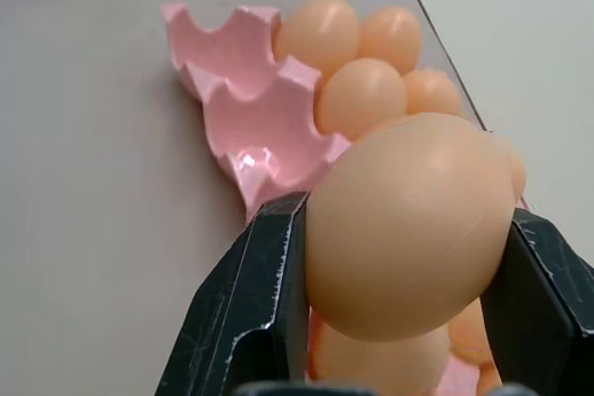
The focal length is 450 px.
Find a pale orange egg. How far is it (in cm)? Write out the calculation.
Position in the image: (320, 33)
Endpoints: (288, 19), (357, 52)
Apparent size = sqrt((357 - 288)**2 + (52 - 19)**2) = 76 px
True size ~ 3.7 cm
Distance = focal length * true size / apparent size = 450 * 3.7 / 76 = 21.9 cm
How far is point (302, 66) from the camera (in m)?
0.201
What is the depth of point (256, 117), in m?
0.196
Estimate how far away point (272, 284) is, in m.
0.065
